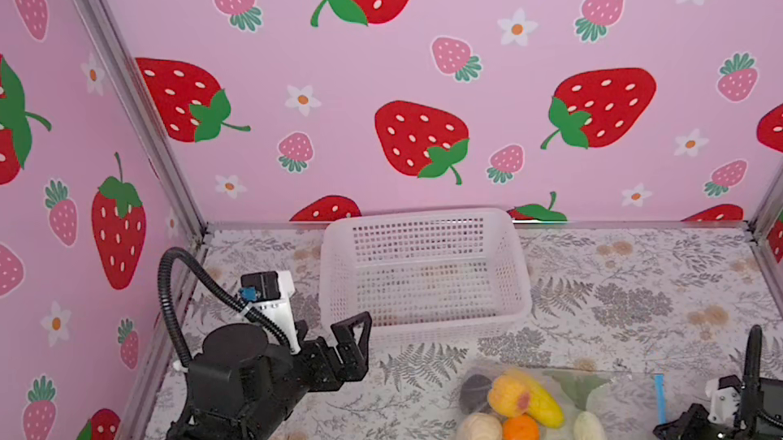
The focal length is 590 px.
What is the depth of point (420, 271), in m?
1.160
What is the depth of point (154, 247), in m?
1.084
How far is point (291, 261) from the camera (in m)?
1.188
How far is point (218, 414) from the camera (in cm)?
52.4
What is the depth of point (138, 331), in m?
1.055
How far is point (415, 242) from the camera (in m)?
1.145
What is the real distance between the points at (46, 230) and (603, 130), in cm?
92.1
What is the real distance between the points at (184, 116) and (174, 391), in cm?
49.4
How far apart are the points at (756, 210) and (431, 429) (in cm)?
84.0
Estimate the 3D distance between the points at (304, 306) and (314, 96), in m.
0.384
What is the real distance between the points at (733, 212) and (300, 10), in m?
0.946
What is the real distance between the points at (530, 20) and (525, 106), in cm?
16.1
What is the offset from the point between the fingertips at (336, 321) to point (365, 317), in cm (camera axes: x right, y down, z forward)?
4.0, -0.6, -3.3
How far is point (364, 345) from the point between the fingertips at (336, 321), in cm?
7.2
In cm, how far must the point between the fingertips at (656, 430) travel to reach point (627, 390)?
8.7
